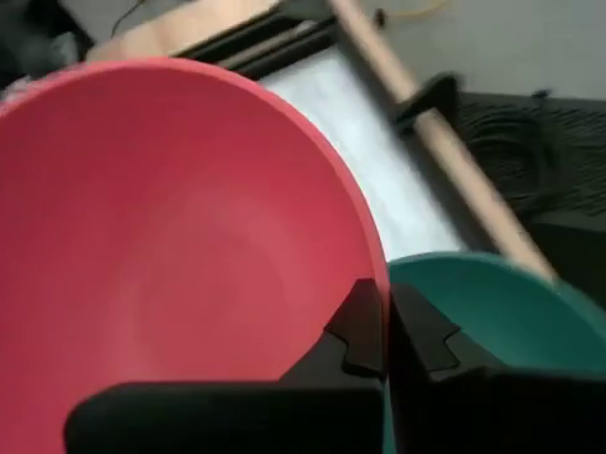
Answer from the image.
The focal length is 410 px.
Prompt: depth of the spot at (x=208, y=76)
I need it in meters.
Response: About 0.11 meters from the camera.

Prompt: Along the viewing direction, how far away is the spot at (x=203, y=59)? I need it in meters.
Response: Estimated at 0.45 meters.

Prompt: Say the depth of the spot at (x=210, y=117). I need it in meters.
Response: 0.13 meters, roughly.

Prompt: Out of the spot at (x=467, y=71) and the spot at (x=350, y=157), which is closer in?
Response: Looks like the spot at (x=350, y=157).

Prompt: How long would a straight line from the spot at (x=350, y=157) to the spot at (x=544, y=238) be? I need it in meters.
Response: Roughly 0.42 meters in a straight line.

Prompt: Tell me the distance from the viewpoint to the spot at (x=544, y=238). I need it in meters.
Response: 0.62 meters from the camera.

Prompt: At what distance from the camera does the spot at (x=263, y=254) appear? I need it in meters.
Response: About 0.15 meters.

